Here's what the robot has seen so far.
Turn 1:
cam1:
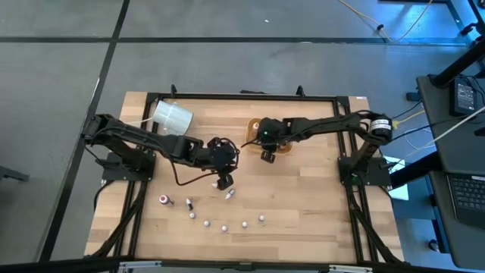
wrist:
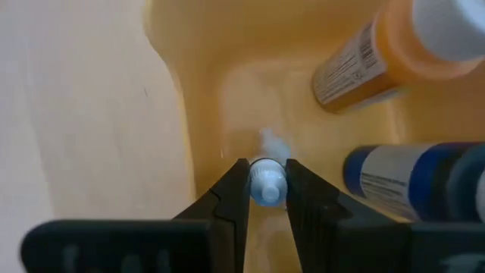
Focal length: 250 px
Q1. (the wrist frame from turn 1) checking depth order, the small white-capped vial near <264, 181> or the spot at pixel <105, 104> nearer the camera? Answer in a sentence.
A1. Of the small white-capped vial near <264, 181> and the spot at pixel <105, 104>, the one in front from the camera's view is the small white-capped vial near <264, 181>.

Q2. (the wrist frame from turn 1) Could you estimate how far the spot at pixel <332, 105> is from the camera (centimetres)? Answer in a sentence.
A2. The scene depth at the spot at pixel <332, 105> is 13.7 cm.

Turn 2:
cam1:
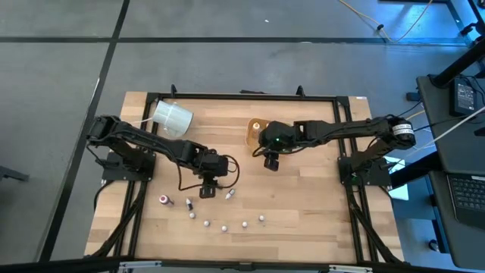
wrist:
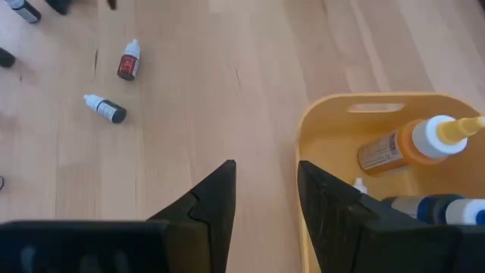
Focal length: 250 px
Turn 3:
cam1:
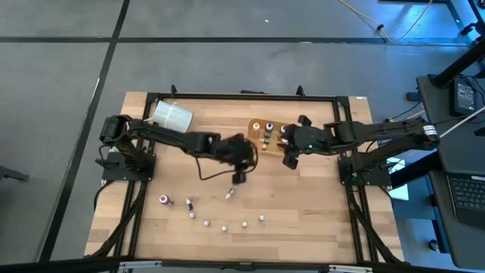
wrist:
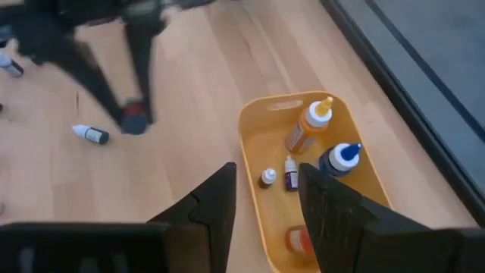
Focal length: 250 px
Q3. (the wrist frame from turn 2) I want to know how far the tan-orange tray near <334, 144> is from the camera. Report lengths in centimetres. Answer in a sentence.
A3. The distance from the camera to the tan-orange tray near <334, 144> comes out to 25.7 cm.

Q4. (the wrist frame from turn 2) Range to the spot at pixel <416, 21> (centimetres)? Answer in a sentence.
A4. Measured from the camera, the spot at pixel <416, 21> is 29.9 cm away.

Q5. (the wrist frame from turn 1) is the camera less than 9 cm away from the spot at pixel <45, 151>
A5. No

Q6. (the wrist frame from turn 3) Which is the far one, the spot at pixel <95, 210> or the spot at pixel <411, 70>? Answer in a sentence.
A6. Given the spot at pixel <95, 210> and the spot at pixel <411, 70>, the farther one from the lens is the spot at pixel <411, 70>.

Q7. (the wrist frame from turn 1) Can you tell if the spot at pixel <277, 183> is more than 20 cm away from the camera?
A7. No

